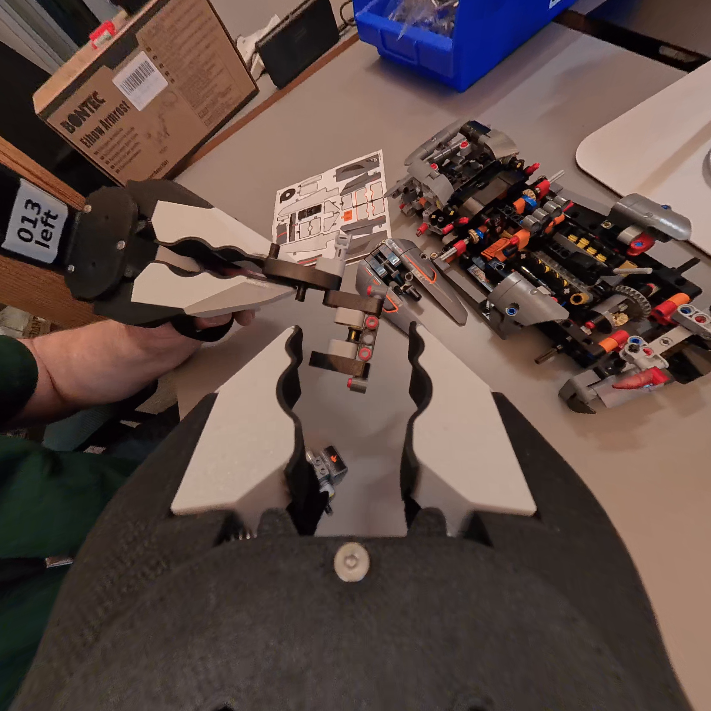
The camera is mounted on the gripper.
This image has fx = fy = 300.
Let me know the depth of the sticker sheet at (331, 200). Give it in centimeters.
37 centimeters
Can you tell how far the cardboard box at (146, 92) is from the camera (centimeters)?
44 centimeters
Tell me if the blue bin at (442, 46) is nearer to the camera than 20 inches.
yes
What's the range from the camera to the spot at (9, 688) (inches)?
7 inches
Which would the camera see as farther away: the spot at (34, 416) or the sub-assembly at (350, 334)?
the spot at (34, 416)
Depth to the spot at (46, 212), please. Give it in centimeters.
18 centimeters
